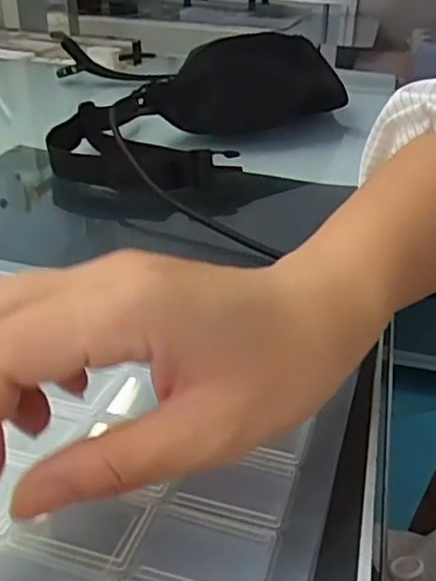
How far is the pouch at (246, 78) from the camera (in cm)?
61.8
